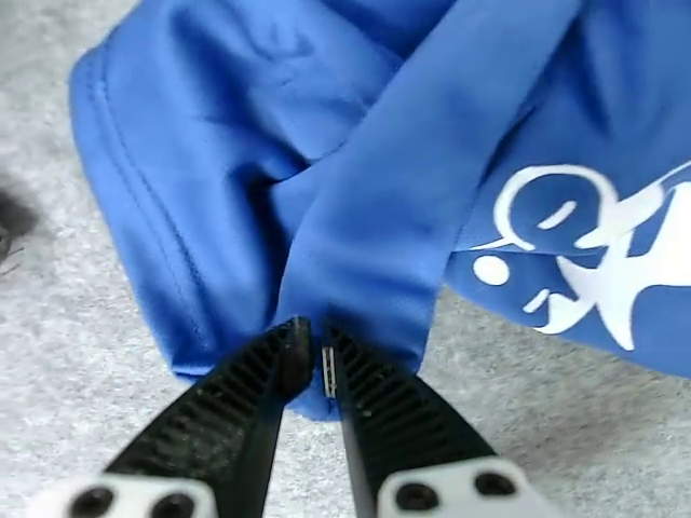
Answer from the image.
[request] How far away from the viewer does the spot at (651,122) sit?
[reply] ~0.141 m
[request] Camera-wise, the spot at (227,366) or the spot at (579,391), which is closer?
[reply] the spot at (227,366)
[request] Estimate depth: the spot at (98,101).
[reply] ~0.143 m
[request] From the camera's point of view, how much farther is the spot at (459,318) than the spot at (680,182)?
[reply] ~0.051 m
[request] what is distance of the spot at (195,332) to the camera
[reply] ~0.176 m
